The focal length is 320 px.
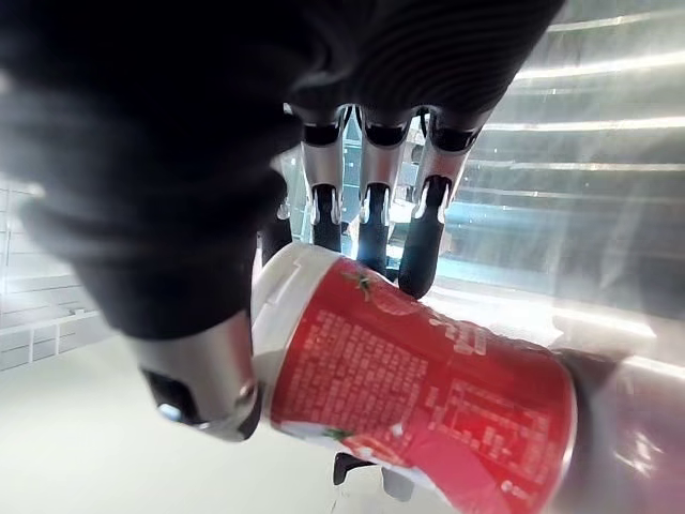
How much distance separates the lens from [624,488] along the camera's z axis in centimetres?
8.7

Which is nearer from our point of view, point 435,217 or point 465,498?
point 465,498

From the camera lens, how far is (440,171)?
128mm

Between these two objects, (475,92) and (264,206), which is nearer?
(264,206)

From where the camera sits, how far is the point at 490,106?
0.09 metres

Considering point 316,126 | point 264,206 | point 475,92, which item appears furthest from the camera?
point 316,126

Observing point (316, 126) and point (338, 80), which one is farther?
point (316, 126)

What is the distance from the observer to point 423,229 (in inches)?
5.48

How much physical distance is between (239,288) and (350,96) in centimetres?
5.4

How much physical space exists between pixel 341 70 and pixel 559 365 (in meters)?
0.11

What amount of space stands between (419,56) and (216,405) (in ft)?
0.29

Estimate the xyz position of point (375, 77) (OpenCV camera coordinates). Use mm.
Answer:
(9, -43, 73)

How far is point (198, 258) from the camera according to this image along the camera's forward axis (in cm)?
5.5

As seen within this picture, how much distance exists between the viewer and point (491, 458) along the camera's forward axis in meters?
0.09

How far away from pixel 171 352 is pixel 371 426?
0.06m

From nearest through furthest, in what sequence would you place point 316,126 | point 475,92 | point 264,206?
point 264,206, point 475,92, point 316,126

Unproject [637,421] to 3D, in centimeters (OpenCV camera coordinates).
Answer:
(8.6, 4.3, 9.0)

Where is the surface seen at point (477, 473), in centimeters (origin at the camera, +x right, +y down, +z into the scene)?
(4.0, 5.8, 9.0)

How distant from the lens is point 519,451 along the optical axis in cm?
8.9

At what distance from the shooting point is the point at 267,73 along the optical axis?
49mm

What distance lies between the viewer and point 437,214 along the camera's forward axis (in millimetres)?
137

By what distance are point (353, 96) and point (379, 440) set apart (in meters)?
0.09

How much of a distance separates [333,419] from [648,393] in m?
0.09
